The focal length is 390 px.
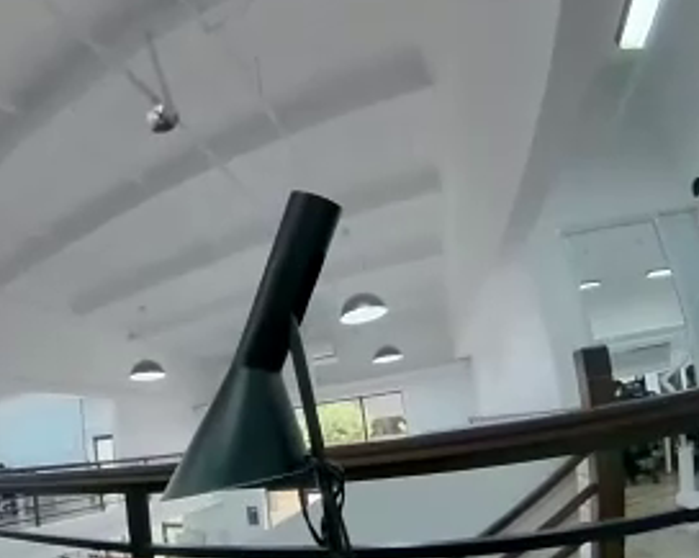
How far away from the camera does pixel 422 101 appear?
4.074m

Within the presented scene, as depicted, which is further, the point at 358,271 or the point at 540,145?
the point at 358,271

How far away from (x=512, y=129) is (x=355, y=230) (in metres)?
3.495

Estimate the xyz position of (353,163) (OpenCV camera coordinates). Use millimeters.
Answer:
(73, -1322, 4748)

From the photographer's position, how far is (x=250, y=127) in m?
3.935

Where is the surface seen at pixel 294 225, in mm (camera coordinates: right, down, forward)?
(-46, -47, 348)

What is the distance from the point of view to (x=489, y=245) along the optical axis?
358.0cm

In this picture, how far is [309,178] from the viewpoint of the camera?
4831 mm

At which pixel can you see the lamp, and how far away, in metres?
(263, 412), 0.332 metres

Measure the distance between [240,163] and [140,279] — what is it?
264.8 cm

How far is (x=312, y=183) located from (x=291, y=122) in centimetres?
107.6

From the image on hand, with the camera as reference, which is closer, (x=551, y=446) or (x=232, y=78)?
(x=551, y=446)

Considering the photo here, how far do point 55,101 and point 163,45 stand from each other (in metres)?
0.979

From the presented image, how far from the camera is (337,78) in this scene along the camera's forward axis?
12.049ft

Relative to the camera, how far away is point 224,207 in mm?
4884

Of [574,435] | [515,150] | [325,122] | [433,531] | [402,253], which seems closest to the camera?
[574,435]

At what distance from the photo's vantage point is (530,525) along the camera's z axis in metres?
1.940

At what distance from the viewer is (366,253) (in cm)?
636.9
